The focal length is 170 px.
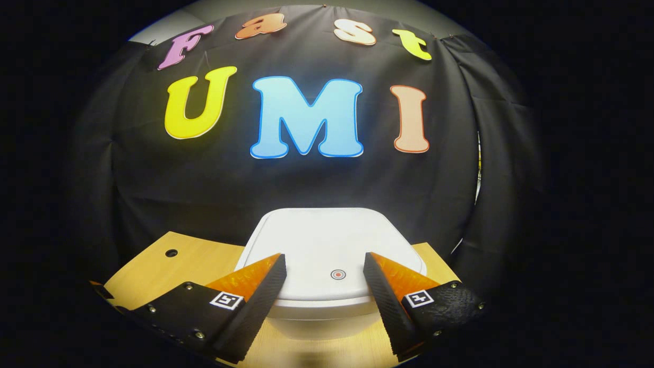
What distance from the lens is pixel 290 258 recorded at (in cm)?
16.3

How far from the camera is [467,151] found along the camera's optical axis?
0.54m

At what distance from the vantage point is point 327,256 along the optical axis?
169 millimetres

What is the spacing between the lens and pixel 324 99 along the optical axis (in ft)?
1.47

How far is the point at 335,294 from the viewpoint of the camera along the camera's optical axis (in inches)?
4.51

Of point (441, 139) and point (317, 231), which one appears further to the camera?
point (441, 139)

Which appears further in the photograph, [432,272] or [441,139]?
[441,139]

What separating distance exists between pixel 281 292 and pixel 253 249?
0.08 m

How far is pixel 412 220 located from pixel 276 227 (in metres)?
0.59

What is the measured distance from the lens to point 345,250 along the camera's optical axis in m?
0.18

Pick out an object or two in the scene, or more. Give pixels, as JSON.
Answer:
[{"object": "desktop", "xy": [192, 261]}]

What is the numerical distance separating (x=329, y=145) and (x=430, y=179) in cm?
43.6

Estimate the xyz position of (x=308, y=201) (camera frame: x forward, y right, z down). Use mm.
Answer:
(535, -59, 64)

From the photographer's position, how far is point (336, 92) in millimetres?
449

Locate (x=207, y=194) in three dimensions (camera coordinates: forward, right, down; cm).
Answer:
(47.0, -40.8, 3.8)

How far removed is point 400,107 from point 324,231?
54.0cm

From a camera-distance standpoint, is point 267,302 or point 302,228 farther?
point 302,228

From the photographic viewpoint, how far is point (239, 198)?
49.7 centimetres
